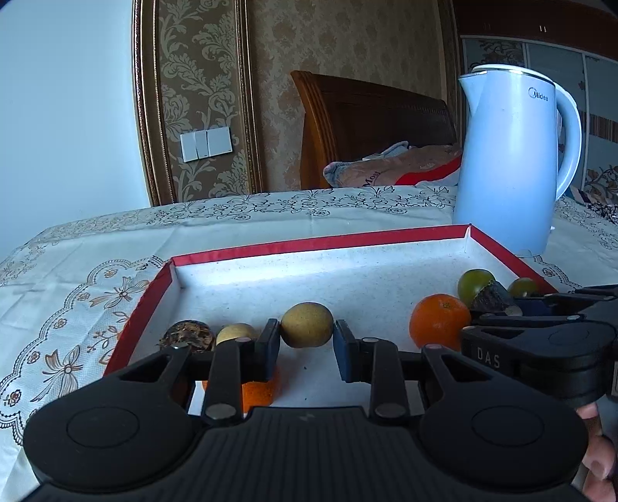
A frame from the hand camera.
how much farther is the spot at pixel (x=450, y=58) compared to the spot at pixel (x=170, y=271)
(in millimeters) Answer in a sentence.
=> The spot at pixel (x=450, y=58) is more remote from the camera than the spot at pixel (x=170, y=271) by 1823 mm.
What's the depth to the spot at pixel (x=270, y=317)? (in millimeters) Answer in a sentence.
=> The range from the camera to the spot at pixel (x=270, y=317) is 229 mm.
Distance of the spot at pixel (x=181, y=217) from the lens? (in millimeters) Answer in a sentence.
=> The camera sees the spot at pixel (x=181, y=217) at a depth of 481 mm.
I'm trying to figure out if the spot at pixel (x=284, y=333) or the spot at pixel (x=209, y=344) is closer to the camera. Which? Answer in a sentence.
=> In the comparison between the spot at pixel (x=284, y=333) and the spot at pixel (x=209, y=344), the closer to the camera is the spot at pixel (x=284, y=333).
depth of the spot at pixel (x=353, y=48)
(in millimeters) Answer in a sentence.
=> Looking through the camera, the spot at pixel (x=353, y=48) is about 1233 mm away.
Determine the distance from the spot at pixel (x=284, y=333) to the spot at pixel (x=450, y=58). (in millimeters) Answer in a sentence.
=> The distance separating the spot at pixel (x=284, y=333) and the spot at pixel (x=450, y=58) is roughly 3115 mm.
